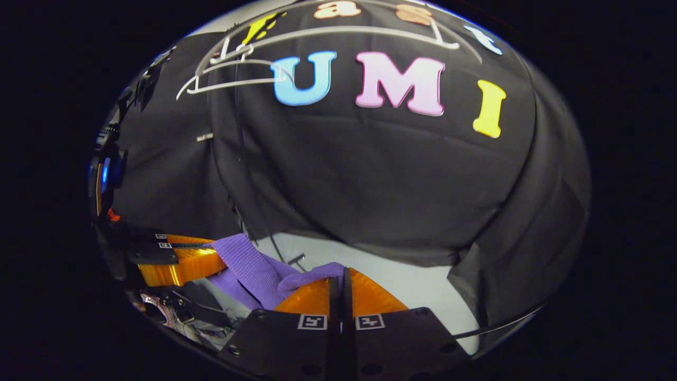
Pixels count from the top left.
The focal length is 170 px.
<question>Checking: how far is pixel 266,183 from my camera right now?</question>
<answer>89.5 cm</answer>
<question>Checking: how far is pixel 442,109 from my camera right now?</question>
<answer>48.5 cm</answer>
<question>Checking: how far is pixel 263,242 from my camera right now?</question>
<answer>128.8 cm</answer>
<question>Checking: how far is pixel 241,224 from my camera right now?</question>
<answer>125.8 cm</answer>
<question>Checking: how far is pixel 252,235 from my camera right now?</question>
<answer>128.3 cm</answer>
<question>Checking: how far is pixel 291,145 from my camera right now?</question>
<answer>73.8 cm</answer>
